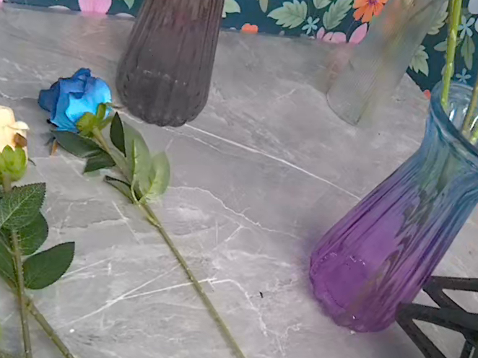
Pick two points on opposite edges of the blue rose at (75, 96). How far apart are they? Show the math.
Actual span: about 5.4 cm
Opposite edges: (50, 118), (96, 78)
Span in the image = sqrt((96 - 50)^2 + (118 - 78)^2) = 61 px
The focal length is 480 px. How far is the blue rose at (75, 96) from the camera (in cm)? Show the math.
Depth = focal length * actual span / span in the image = 480 * 5.4 / 61 = 42.5 cm
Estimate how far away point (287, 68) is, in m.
0.743
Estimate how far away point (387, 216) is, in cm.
40.3
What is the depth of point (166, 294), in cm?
41.8
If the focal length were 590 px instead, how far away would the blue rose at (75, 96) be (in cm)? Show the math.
Depth = focal length * actual span / span in the image = 590 * 5.4 / 61 = 52.2 cm
